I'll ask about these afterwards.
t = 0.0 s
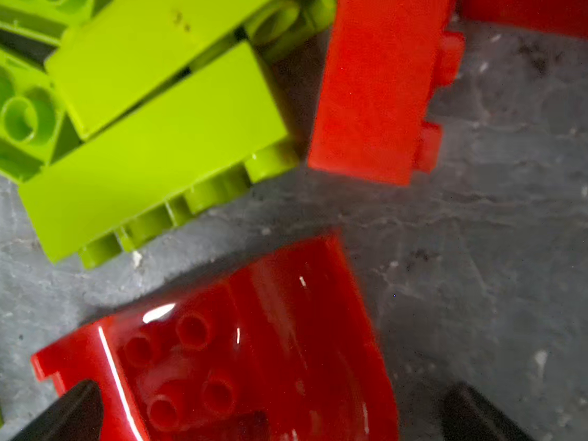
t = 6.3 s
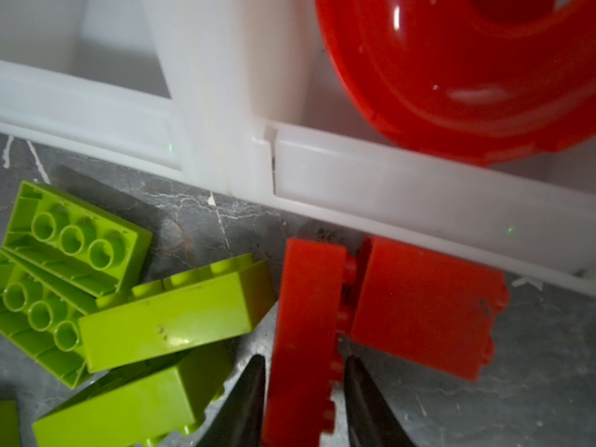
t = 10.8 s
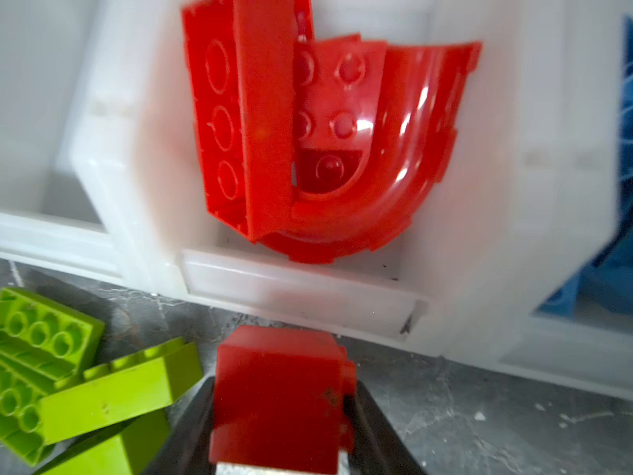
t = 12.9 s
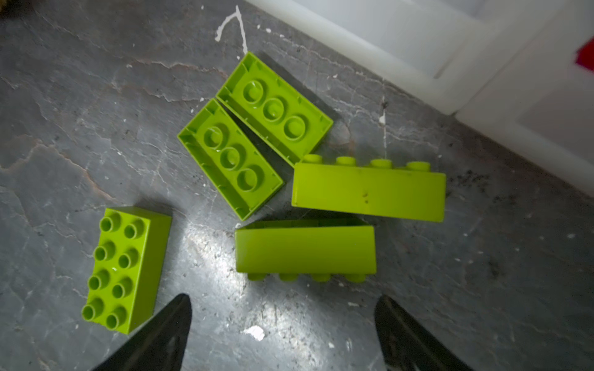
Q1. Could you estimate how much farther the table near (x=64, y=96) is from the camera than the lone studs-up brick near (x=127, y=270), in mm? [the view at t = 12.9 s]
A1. 36 millimetres.

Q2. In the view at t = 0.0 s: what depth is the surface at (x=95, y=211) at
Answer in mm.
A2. 77 millimetres.

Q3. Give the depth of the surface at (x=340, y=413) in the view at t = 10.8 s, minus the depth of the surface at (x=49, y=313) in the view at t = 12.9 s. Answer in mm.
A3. -74 millimetres.

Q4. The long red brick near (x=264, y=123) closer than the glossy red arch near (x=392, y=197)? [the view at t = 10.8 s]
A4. Yes.

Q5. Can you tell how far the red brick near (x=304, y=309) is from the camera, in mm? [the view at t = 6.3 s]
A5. 80 millimetres.

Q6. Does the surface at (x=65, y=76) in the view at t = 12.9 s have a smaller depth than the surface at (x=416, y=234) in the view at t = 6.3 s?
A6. No.

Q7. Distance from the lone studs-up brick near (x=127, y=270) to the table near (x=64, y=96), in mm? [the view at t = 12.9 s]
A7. 137 millimetres.

